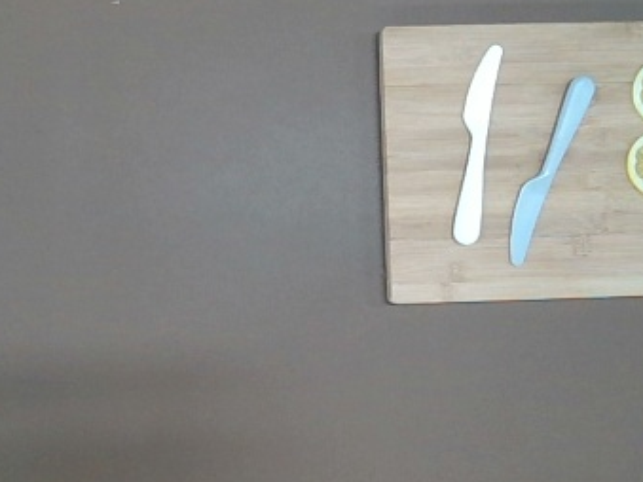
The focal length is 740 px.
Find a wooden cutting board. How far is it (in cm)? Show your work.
Location: (571, 160)
Edge pixels: (571, 24), (577, 297)
Size in pixels = sqrt((577 - 571)^2 + (297 - 24)^2) = 273 px
Real size ≈ 23.7 cm
Distance = focal length * real size / size in pixels = 740 * 23.7 / 273 = 64.2 cm
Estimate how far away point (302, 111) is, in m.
0.639
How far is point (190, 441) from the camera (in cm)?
63.2
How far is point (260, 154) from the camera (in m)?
0.637
